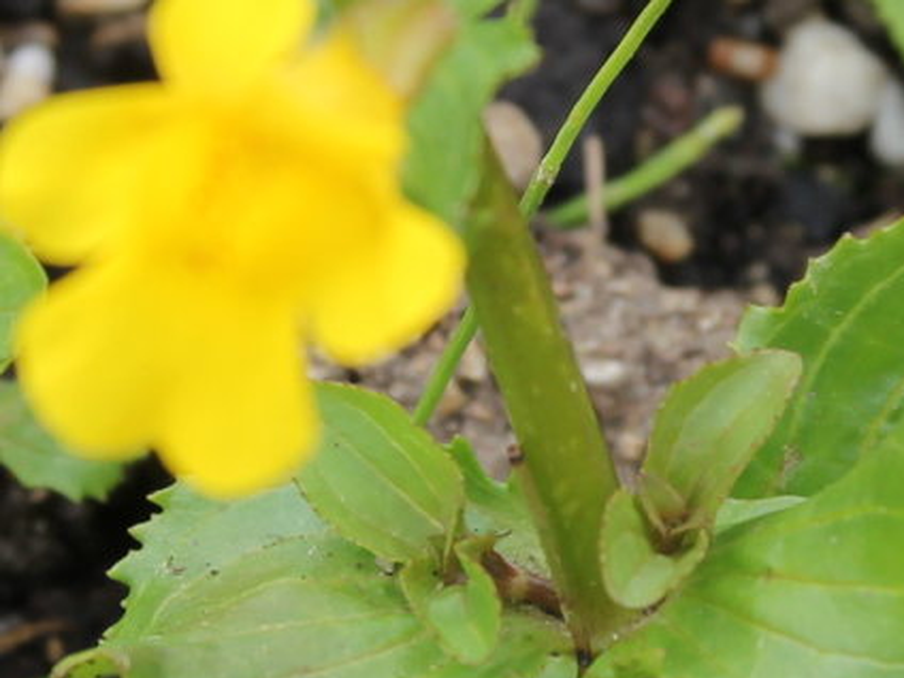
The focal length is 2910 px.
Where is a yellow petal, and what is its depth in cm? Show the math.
Position in the image: (237, 399)
Edge pixels: (233, 495), (244, 297)
Span in pixels = √((244 − 233)² + (495 − 297)²) = 198 px
Real span ≈ 1.3 cm
Distance = focal length × real span / span in pixels = 2910 × 1.3 / 198 = 19.1 cm
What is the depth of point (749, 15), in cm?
34.6
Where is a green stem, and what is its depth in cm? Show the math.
Position in the image: (653, 167)
Edge pixels: (553, 224), (743, 114)
Span in pixels = √((743 − 553)² + (224 − 114)²) = 220 px
Real span ≈ 2.5 cm
Distance = focal length × real span / span in pixels = 2910 × 2.5 / 220 = 33.1 cm
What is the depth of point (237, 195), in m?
0.187
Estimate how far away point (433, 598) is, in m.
0.224
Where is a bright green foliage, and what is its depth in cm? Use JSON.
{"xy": [295, 668], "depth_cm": 22.4}
